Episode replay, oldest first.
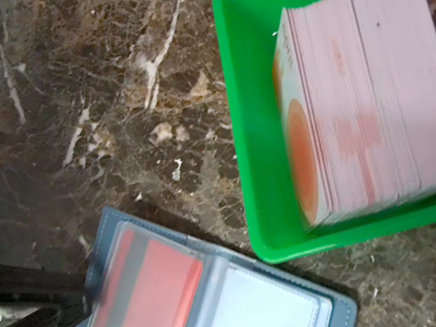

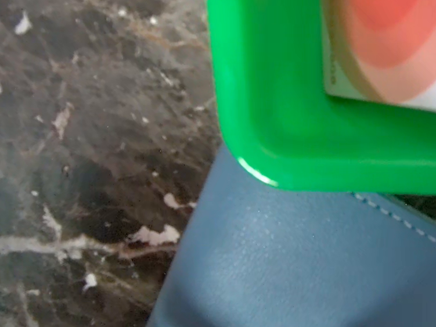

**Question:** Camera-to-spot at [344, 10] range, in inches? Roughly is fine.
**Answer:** The depth is 3 in.

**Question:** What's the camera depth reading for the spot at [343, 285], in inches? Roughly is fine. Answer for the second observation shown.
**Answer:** It's about 3 in away.

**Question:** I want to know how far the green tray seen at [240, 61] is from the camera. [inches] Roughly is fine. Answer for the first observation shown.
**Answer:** Estimated at 8 in.

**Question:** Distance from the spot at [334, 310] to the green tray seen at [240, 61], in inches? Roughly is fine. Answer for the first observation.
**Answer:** Somewhere around 5 in.

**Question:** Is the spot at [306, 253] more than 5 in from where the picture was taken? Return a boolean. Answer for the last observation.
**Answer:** false

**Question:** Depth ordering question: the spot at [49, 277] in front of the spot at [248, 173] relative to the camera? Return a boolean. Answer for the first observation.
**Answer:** false

